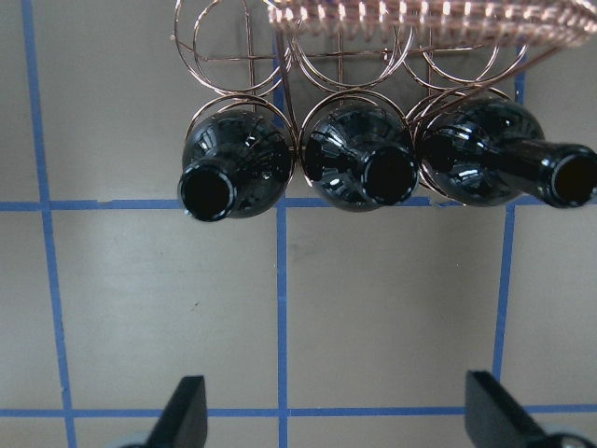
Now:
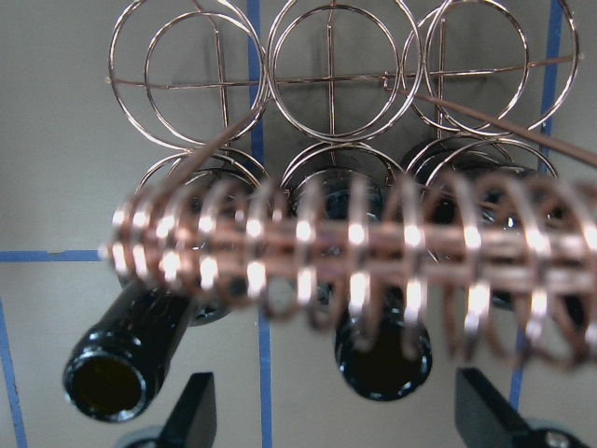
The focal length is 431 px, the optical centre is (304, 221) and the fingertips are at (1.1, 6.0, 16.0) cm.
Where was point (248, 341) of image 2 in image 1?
[267, 281]
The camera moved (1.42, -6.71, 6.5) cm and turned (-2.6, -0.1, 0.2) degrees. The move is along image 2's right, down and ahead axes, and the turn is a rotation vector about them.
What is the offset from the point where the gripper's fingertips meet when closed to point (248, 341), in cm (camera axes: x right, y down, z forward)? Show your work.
Same point in image 1: (267, 281)
Lens distortion: small
With the camera's turn undone = (267, 281) rotated by (2.6, 0.1, -0.2) degrees = (268, 261)
Parallax in y = 261 - 341 = -80 px
Pixels from centre = 261 - 221 = 40 px
Depth = (focal length · move down - pixels from centre · move ahead) / parallax = (431 · (-6.71) - 40 · 6.5) / (-80) = (-2892.01 - 260) / (-80) = -3152.01 / (-80) = 39.4 cm
Right of the camera = (x - centre x) · depth / focal length = (248 - 304) · 39.4 / 431 = -5.1 cm
Down from the camera = (y - centre y) · depth / focal length = (341 - 221) · 39.4 / 431 = 11.0 cm
Offset = (right, down, depth) - fingertips = (-5.1, 11.0, 39.4) - (1.1, 6.0, 16.0) = (-6.2, 5.0, 23.4) cm
Would closing now pinch that exact spot? no
